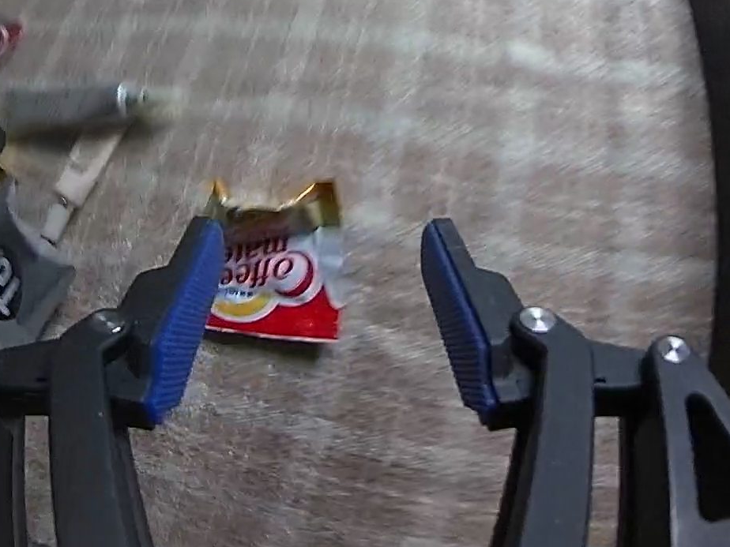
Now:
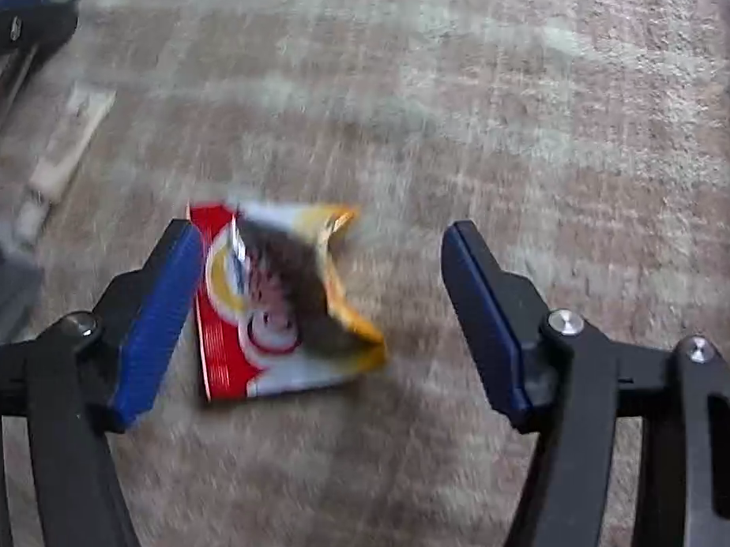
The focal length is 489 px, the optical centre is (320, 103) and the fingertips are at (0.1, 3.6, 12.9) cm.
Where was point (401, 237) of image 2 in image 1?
[387, 229]
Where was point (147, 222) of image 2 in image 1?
[168, 222]
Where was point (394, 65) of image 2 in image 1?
[381, 80]
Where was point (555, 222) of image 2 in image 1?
[521, 213]
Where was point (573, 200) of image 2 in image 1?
[537, 194]
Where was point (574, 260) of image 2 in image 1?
[539, 245]
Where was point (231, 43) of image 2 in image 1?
[237, 64]
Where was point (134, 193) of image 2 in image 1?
[156, 197]
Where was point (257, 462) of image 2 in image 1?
[268, 429]
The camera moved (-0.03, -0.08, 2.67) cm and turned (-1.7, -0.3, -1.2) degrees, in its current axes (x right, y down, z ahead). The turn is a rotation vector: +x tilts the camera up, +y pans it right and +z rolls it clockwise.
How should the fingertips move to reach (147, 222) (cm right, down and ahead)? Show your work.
In image 1: (168, 222)
Lens distortion: too large to triangulate
Estimated depth ≈ 16.1 cm
Right of the camera ≈ -6.1 cm
Down from the camera ≈ 4.2 cm
From the fingertips = (right, down, depth) − fingertips = (-6.1, 4.2, 16.1) − (0.1, 3.6, 12.9) = (-6.2, 0.6, 3.2) cm
Between the fingers? no
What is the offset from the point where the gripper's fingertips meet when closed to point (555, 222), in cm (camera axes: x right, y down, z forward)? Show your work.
In image 1: (521, 213)
Lens distortion: too large to triangulate
Estimated depth ≈ 13.4 cm
Right of the camera ≈ 7.2 cm
Down from the camera ≈ 3.7 cm
From the fingertips = (right, down, depth) − fingertips = (7.2, 3.7, 13.4) − (0.1, 3.6, 12.9) = (7.1, 0.1, 0.5) cm
Between the fingers? no
